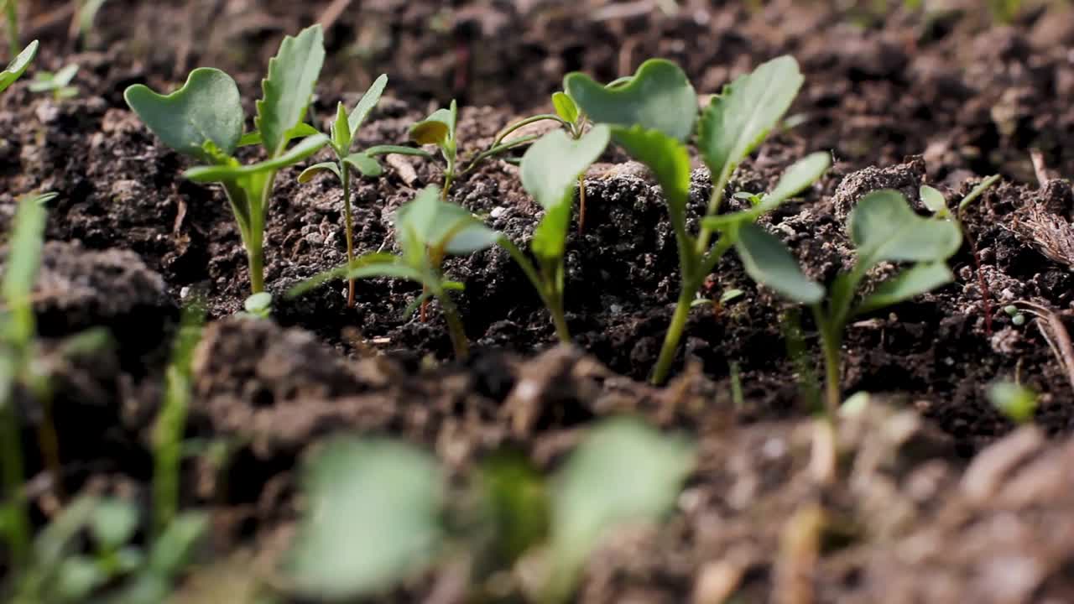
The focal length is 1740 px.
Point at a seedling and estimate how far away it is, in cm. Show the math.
Pixel: (484, 528)
Edges: (294, 541), (681, 482)
Apparent span = √((681 − 294)² + (541 − 482)²) = 391 px
True span ≈ 4.7 cm
Distance = focal length × true span ÷ apparent span = 1740 × 4.7 ÷ 391 = 20.9 cm
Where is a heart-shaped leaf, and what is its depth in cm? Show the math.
Pixel: (640, 99)
Edges: (567, 92), (696, 104)
Apparent span = √((696 − 567)² + (104 − 92)²) = 130 px
True span ≈ 2.1 cm
Distance = focal length × true span ÷ apparent span = 1740 × 2.1 ÷ 130 = 28.1 cm
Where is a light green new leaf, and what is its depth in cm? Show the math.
Pixel: (610, 492)
Edges: (545, 599), (659, 433)
Apparent span = √((659 − 545)² + (599 − 433)²) = 201 px
True span ≈ 2.4 cm
Distance = focal length × true span ÷ apparent span = 1740 × 2.4 ÷ 201 = 20.8 cm
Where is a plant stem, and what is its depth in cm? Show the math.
Pixel: (348, 226)
Edges: (344, 163), (352, 308)
Apparent span = √((352 − 344)² + (308 − 163)²) = 145 px
True span ≈ 2.7 cm
Distance = focal length × true span ÷ apparent span = 1740 × 2.7 ÷ 145 = 32.4 cm
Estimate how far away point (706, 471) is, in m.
0.243
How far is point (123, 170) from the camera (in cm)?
37.9
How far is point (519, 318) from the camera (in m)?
0.331
